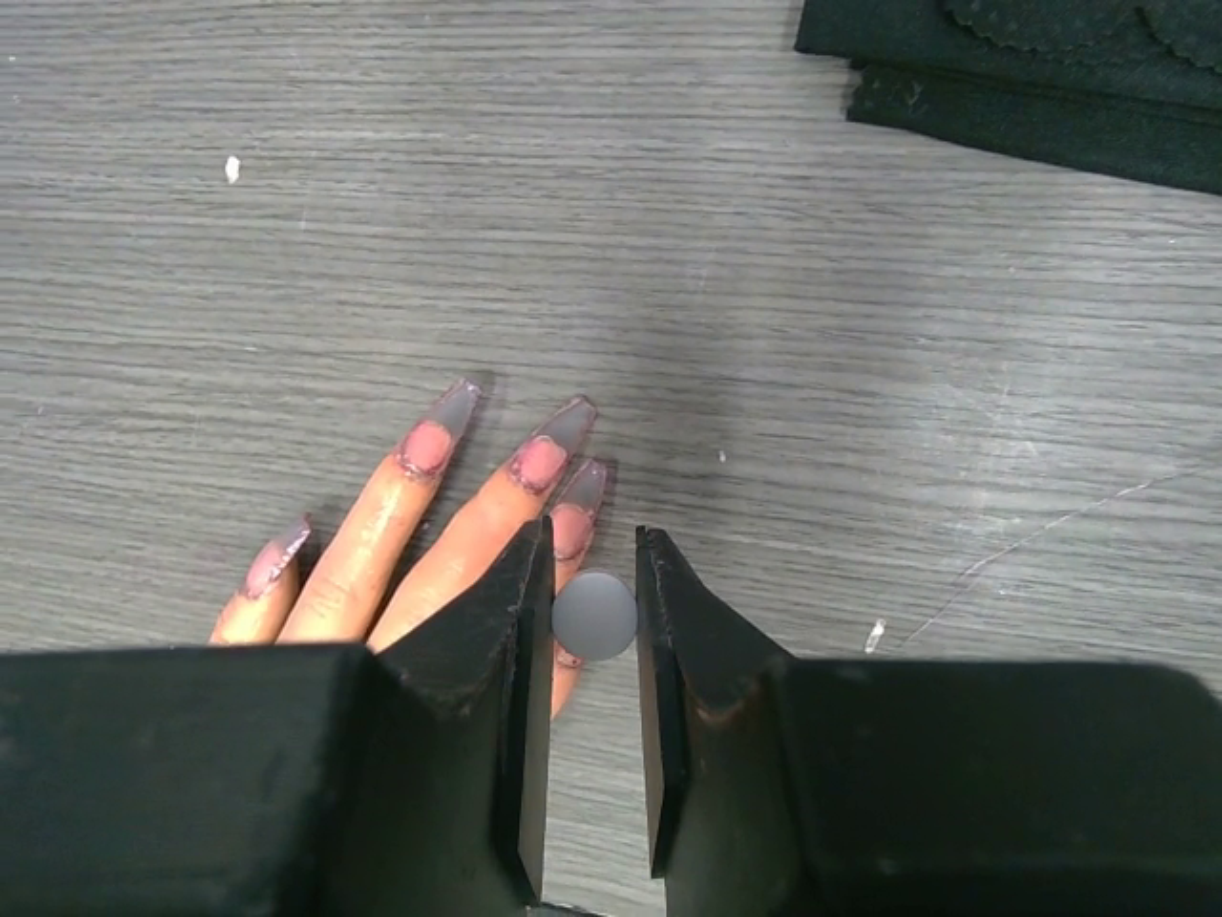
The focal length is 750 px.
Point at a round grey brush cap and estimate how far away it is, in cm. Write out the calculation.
Location: (596, 606)
Opposite edges: (594, 572), (594, 660)
Apparent size = 660 - 572 = 88 px
Real size ≈ 1.4 cm
Depth = focal length · real size / apparent size = 750 · 1.4 / 88 = 11.9 cm
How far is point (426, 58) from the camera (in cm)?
16.1
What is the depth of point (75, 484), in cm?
20.7
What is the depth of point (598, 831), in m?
0.198
